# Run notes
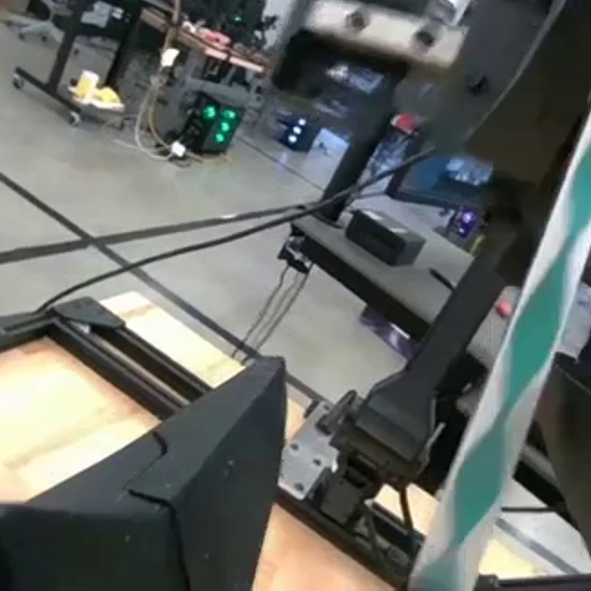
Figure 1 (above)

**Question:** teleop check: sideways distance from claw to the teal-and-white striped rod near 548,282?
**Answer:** 20mm right

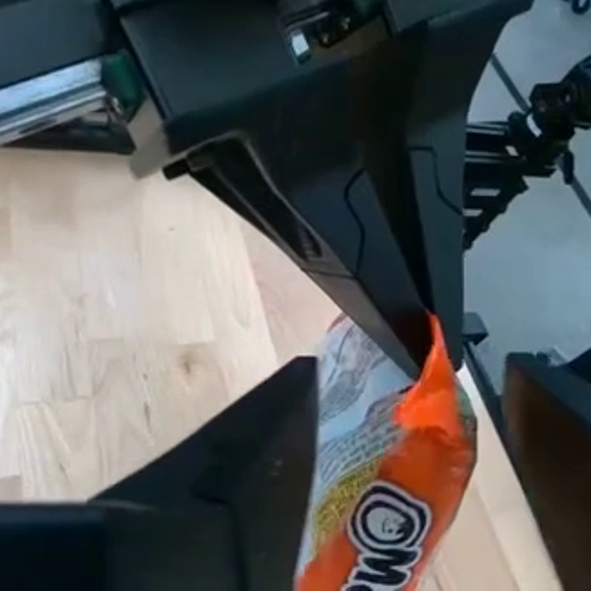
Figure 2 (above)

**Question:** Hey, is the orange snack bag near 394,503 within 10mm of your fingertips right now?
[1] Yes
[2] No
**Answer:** 2

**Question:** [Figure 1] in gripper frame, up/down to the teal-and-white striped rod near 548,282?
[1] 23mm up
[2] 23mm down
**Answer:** 1

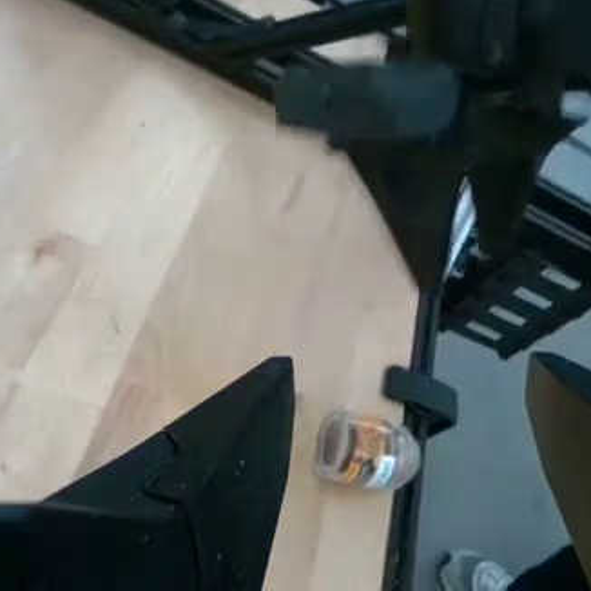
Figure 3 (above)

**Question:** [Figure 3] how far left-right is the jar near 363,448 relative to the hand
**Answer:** 4mm left

